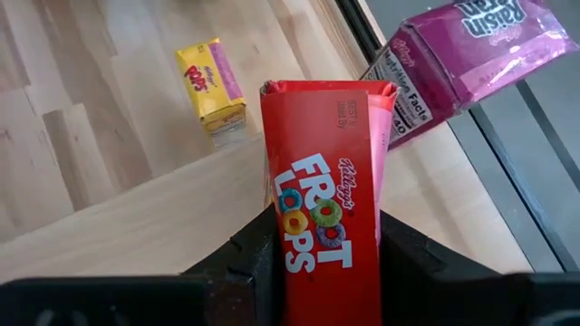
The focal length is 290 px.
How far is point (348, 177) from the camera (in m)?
0.07
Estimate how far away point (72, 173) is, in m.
0.33
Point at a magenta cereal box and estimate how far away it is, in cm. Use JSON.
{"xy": [462, 50], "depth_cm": 11.1}
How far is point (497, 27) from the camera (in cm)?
11.5
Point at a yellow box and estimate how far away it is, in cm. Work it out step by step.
Location: (212, 86)
Endpoints: (196, 45), (229, 129)
Span in the image = √((229 - 196)² + (129 - 45)²) = 90 px
Physical span ≈ 7.8 cm
Distance from the camera = focal length × physical span / span in the image = 290 × 7.8 / 90 = 25.1 cm
